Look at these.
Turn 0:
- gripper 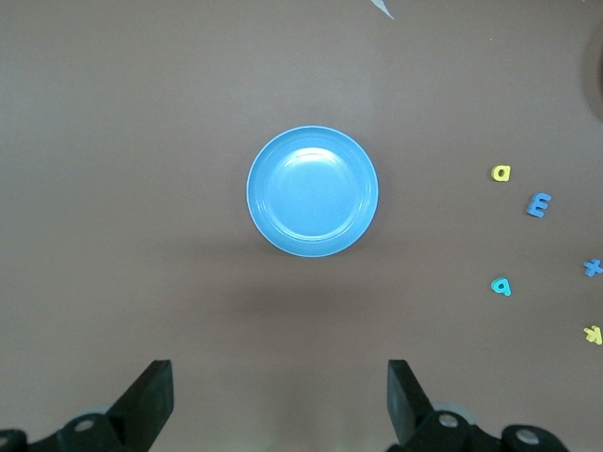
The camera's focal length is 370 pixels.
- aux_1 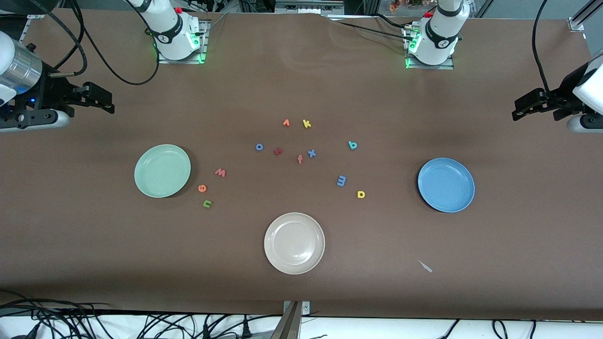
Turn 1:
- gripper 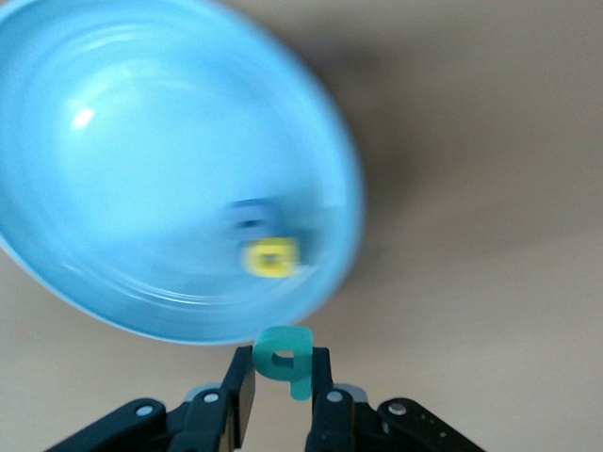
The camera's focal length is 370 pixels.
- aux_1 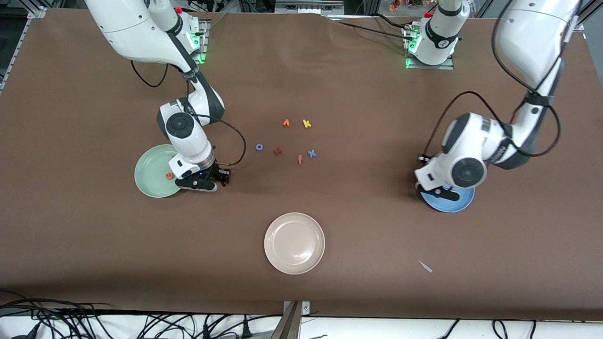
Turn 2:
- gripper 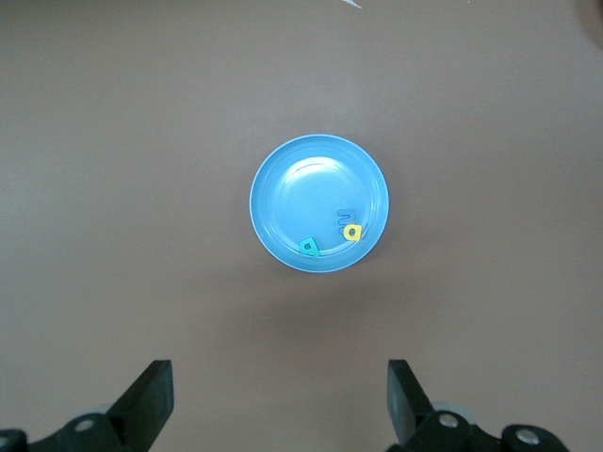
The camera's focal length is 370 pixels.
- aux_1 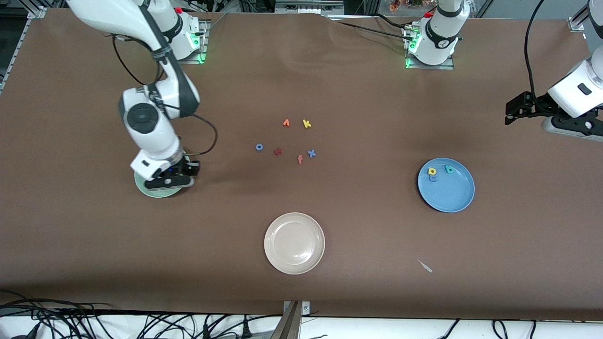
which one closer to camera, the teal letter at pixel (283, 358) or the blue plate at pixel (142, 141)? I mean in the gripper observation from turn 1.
The teal letter.
